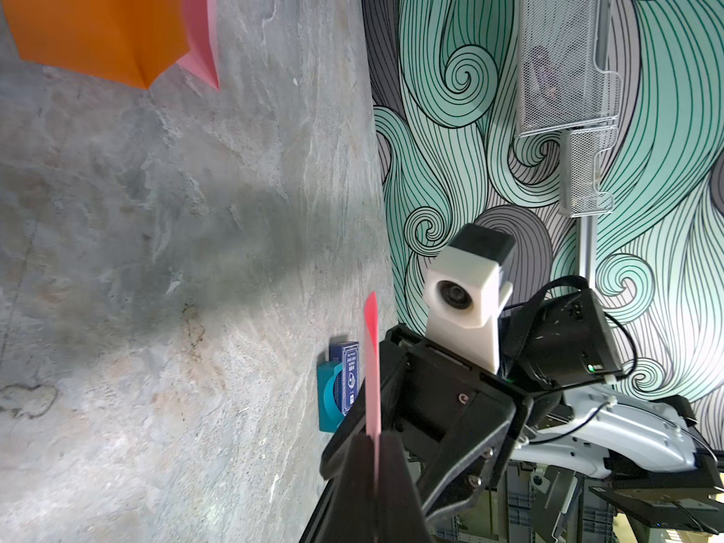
Operator: Depth reading at the spot at pixel column 45, row 181 in centimetres?
Robot: 15.5
Operator: What's the spatial distance between the spot at pixel column 396, row 386 and the spot at pixel column 45, row 181 in centimetres?
Robot: 21.8
Operator: What's the spatial distance between the spot at pixel column 304, row 336 and the spot at pixel column 169, row 322 in centimetres?
Robot: 16.8
